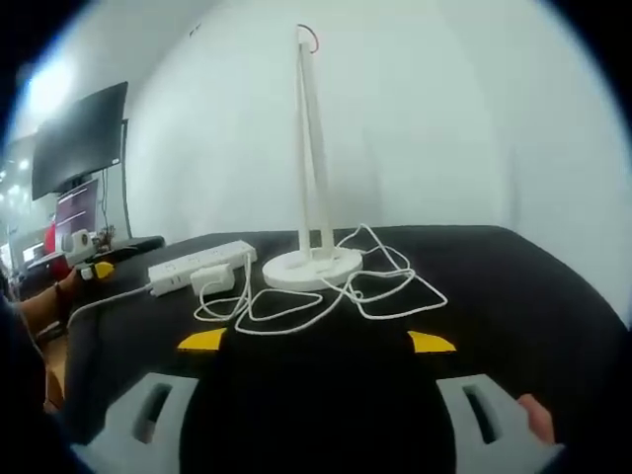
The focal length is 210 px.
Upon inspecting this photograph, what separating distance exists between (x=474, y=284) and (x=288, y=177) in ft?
2.014

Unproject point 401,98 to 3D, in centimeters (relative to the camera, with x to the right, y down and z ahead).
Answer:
(23.1, -39.0, 45.0)

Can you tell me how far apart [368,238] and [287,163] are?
386 millimetres

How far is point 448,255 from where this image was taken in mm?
277

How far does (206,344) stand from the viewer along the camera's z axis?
0.241 ft

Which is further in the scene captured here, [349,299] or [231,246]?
[231,246]

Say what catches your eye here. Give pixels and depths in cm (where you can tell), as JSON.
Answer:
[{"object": "plain white wall", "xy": [444, 128], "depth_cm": 42.3}, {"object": "plug", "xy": [217, 279], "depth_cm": 23.3}, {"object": "dark monitor", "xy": [79, 138]}]

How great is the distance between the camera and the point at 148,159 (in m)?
1.207

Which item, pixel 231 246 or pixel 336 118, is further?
pixel 336 118

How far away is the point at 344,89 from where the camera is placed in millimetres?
512

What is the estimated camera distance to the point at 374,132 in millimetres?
513

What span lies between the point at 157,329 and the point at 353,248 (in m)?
0.334

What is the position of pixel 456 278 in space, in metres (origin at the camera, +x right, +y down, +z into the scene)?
(0.161, 0.047, 0.201)

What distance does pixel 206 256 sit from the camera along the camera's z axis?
0.327 metres

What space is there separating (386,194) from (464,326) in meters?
0.467

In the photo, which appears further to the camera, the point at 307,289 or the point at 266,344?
the point at 307,289

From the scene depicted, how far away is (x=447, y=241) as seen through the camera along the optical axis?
34.8 cm

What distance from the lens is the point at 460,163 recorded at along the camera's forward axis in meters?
0.429
